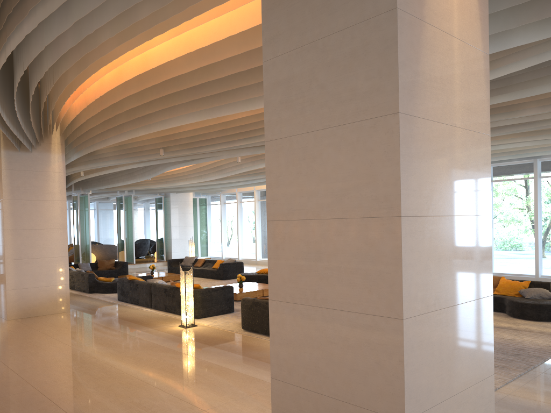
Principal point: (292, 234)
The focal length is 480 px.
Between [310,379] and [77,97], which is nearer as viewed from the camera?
[310,379]

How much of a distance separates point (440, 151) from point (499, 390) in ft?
10.6

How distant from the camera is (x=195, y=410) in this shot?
4798 mm

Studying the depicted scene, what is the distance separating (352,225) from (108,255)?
2275 cm

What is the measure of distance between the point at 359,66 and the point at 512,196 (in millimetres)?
12464

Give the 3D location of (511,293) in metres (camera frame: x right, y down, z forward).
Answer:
(4.37, 1.19, 9.47)

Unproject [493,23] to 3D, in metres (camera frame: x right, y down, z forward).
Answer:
(1.88, -1.97, 4.46)

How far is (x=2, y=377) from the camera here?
604cm

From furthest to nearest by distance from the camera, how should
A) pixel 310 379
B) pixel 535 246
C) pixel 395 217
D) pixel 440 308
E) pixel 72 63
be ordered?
1. pixel 535 246
2. pixel 72 63
3. pixel 310 379
4. pixel 440 308
5. pixel 395 217

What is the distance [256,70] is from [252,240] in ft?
55.8

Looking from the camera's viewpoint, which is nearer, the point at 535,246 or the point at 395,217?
the point at 395,217

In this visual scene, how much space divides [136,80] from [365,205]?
205 inches

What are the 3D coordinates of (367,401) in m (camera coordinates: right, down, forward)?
(0.49, 1.09, 3.10)

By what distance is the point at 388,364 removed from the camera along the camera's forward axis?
2977 mm

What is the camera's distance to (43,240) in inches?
407

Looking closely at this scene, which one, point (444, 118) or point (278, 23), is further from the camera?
point (278, 23)

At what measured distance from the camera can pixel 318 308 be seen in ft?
11.1

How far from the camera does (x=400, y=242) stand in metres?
2.88

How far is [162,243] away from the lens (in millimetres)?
23425

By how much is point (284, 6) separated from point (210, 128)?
6.28 m

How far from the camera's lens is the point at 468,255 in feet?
11.4

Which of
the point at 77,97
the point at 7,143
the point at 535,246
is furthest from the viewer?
the point at 535,246

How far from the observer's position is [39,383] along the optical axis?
5746 mm
